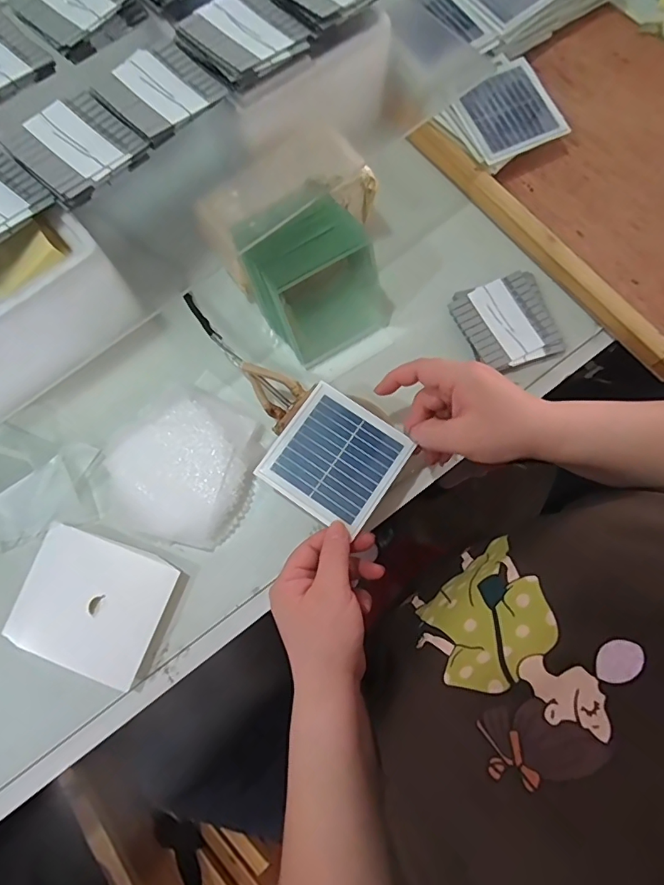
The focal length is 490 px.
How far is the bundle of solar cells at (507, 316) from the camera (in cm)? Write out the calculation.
Endpoints: (465, 338), (549, 309)
True span ≈ 8.2 cm
Span in the image = √((549 − 465)² + (338 − 309)²) = 89 px
Distance from the camera = focal length × true span ÷ span in the image = 490 × 8.2 ÷ 89 = 45.1 cm
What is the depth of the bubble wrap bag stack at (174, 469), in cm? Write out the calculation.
Endpoints: (213, 397), (154, 538)
True span ≈ 13.2 cm
Span in the image = √((213 − 154)² + (538 − 397)²) = 153 px
Distance from the camera = focal length × true span ÷ span in the image = 490 × 13.2 ÷ 153 = 42.3 cm
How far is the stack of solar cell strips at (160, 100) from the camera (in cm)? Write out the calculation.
Endpoints: (124, 120), (196, 63)
True span ≈ 7.5 cm
Span in the image = √((196 − 124)² + (120 − 63)²) = 92 px
Distance from the camera = focal length × true span ÷ span in the image = 490 × 7.5 ÷ 92 = 39.9 cm
